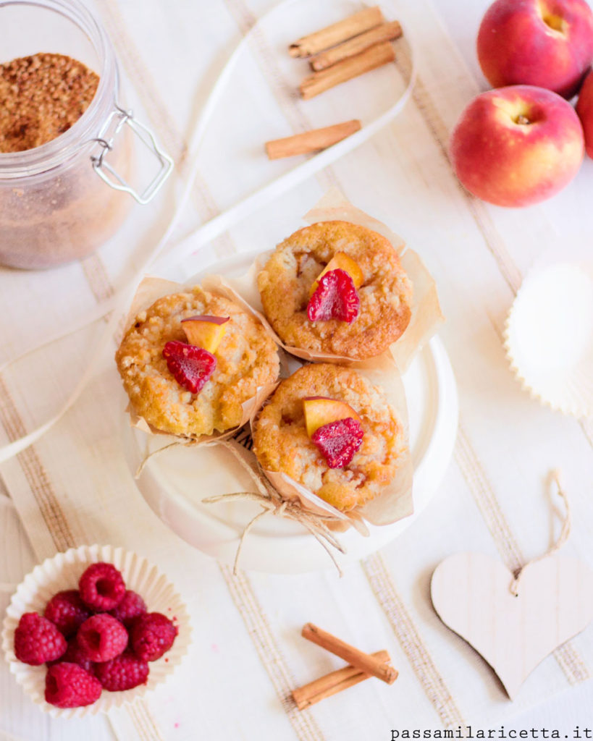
**Question:** Given the white ceramic plate and the spot at pixel (497, 255), return the one farther from the camera.
**Answer:** The spot at pixel (497, 255).

**Question:** Given the muffin with parchment wrapper at (194, 363) and the whole peach at (517, 146), return the one farther from the camera.
**Answer:** The whole peach.

**Question:** Given the spot at pixel (463, 523) and the brown paper muffin wrapper at (409, 264), return the one farther from the camera.
**Answer:** The spot at pixel (463, 523).

**Question:** Given the natural twine string at (264, 501) and the spot at pixel (84, 58), return the one farther from the camera.
**Answer:** The spot at pixel (84, 58).

**Question:** At what distance from the camera does the spot at pixel (347, 400) appear? I need it in inches.
**Answer:** 19.8 inches.

**Question:** Let me check the distance from the muffin with parchment wrapper at (194, 363) to the white ceramic plate at (271, 532). I need it in inches.
**Answer:** 3.8 inches.

